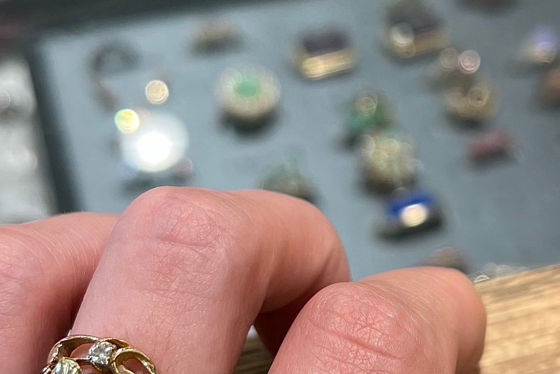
Q1. real length of the blue gemstone at [411, 201]?
A1. 0.4 inches

Q2. How far is the purple gemstone at [413, 18] located from the gemstone in metal setting at [410, 214]?
A. 3.8 inches
B. 2.2 inches
A2. B. 2.2 inches

Q3. What's the physical length of the purple gemstone at [413, 18]?
A3. 0.5 inches

Q4. Please report the distance between the lens and the blue gemstone at [411, 201].
A. 15.2 inches
B. 25.7 inches
C. 5.3 inches
D. 9.0 inches
A4. D. 9.0 inches

